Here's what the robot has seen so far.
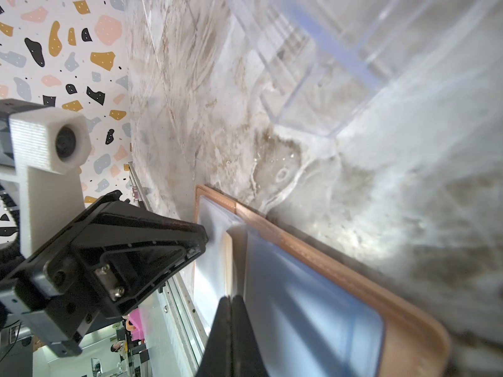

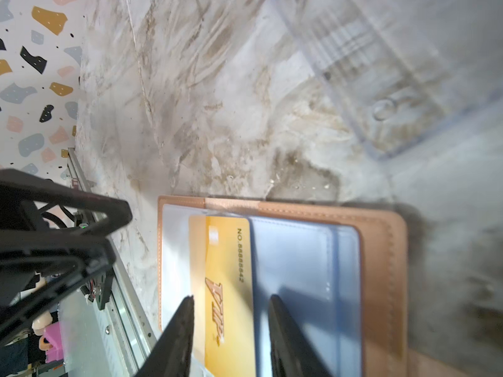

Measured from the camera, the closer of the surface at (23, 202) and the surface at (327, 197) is the surface at (327, 197).
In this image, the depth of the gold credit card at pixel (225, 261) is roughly 11.5 centimetres.
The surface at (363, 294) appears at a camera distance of 7.8 centimetres.
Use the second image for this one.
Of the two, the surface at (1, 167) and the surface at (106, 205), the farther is the surface at (1, 167).
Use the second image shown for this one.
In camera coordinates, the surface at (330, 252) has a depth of 8.3 centimetres.
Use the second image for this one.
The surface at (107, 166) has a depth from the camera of 28.7 centimetres.
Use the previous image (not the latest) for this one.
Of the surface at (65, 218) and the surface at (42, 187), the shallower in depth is the surface at (42, 187).
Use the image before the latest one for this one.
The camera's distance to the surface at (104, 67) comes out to 49.6 centimetres.
